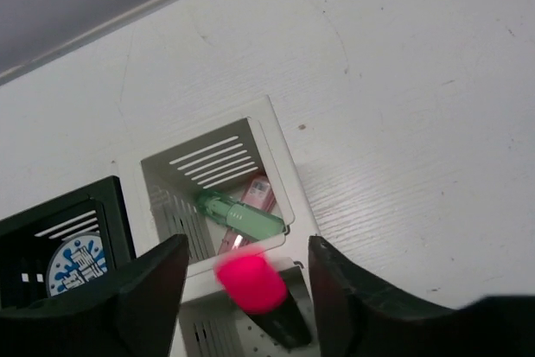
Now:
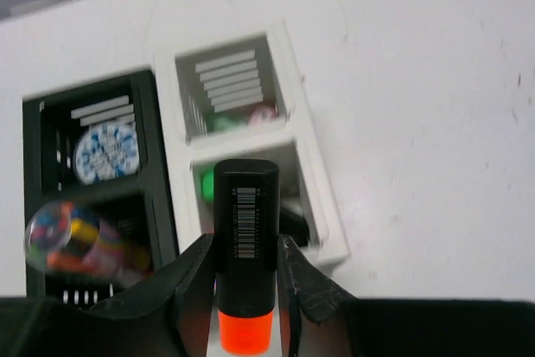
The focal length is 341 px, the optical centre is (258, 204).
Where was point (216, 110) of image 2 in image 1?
[205, 187]
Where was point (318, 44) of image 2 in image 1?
[315, 82]
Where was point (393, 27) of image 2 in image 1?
[401, 50]
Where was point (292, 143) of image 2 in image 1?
[295, 264]
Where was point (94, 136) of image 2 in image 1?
[68, 251]
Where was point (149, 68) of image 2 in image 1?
[113, 179]
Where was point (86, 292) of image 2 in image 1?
out of view
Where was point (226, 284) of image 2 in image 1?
moved
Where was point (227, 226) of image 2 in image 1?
moved
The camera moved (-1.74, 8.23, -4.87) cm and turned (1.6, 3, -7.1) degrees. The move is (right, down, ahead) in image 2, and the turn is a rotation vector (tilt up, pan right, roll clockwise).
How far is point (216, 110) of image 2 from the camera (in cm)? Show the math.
In image 1: (205, 187)
Lens distortion: small
Corrected for the turn = (205, 187) rotated by (-1.6, -3, 7.1) degrees = (189, 189)
Disparity in y = 189 - 110 = 79 px
Pixels from centre = 189 - 204 = -15 px
Depth = (focal length · move down - pixels from centre · move ahead) / disparity = (341 · 8.23 - (-15) · (-4.87)) / 79 = (2806.43 - 73.05) / 79 = 2733.38 / 79 = 34.6 cm
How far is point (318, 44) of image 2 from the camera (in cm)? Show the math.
In image 1: (315, 82)
Lens distortion: small
Corrected for the turn = (315, 82) rotated by (-1.6, -3, 7.1) degrees = (310, 100)
Disparity in y = 100 - 44 = 56 px
Pixels from centre = 100 - 204 = -104 px
Depth = (focal length · move down - pixels from centre · move ahead) / disparity = (341 · 8.23 - (-104) · (-4.87)) / 56 = (2806.43 - 506.48) / 56 = 2299.95 / 56 = 41.1 cm
